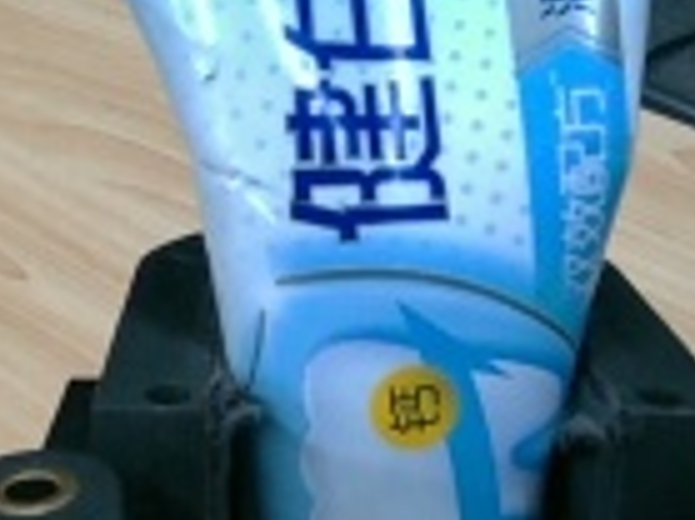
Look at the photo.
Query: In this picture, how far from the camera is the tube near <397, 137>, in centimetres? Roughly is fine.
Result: 8 cm
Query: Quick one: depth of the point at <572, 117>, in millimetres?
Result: 82 mm
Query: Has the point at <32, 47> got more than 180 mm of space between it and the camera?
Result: Yep
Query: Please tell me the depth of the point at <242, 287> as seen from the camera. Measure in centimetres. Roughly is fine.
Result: 8 cm
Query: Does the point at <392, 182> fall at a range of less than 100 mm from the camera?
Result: Yep
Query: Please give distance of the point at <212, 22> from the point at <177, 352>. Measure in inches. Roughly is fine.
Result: 1 in
